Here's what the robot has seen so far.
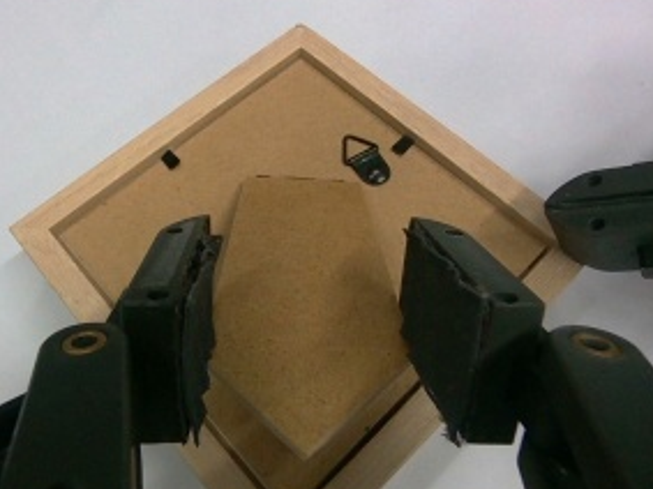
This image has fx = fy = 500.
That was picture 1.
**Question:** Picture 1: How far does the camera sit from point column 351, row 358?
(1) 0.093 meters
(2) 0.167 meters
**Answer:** 1

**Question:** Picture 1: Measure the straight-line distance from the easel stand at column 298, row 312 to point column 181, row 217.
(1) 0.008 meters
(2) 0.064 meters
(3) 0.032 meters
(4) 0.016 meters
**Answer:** 2

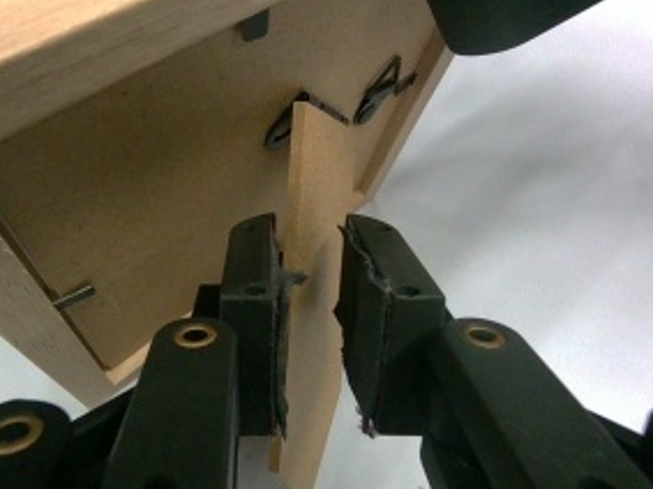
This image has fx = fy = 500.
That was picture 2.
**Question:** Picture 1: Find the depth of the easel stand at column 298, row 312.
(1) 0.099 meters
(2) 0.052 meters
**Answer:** 1

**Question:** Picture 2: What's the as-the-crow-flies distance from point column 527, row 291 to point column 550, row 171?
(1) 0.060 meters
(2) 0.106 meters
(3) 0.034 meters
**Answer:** 1

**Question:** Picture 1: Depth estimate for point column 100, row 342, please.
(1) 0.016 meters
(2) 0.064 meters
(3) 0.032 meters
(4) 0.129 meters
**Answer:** 2

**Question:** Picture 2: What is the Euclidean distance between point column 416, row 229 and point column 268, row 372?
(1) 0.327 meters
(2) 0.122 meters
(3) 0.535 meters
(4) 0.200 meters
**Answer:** 2

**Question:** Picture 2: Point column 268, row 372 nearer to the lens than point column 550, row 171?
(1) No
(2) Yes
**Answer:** 2

